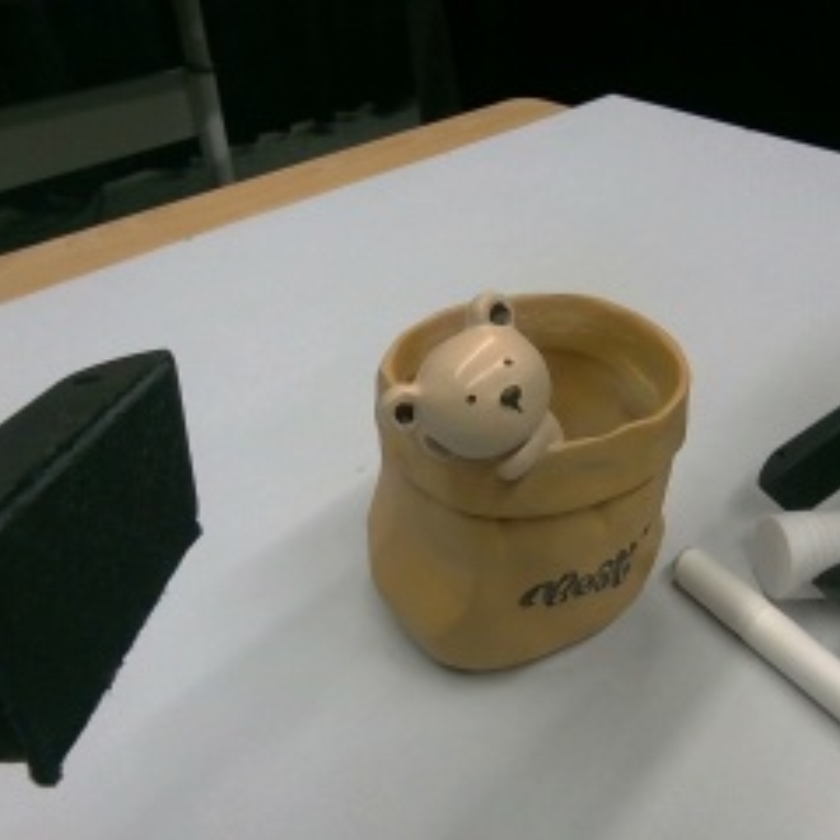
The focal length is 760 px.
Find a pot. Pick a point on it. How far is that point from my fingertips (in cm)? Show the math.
Where the fingertips would meet: pixel (509, 388), depth: about 10.8 cm
Pot: pixel (530, 502), depth: about 17.1 cm
Ahead = object depth - fingertip depth = 17.1 - 10.8 = 6.3 cm
Right of the fingertips: about 0.8 cm
Down from the fingertips: about 2.3 cm
Total distance = sqrt(ahead^2 + right^2 + down^2) = sqrt(6.3^2 + 0.8^2 + 2.3^2) = 6.8 cm
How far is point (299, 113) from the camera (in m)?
2.401
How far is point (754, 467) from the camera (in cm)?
27.8
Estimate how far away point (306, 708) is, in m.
0.202
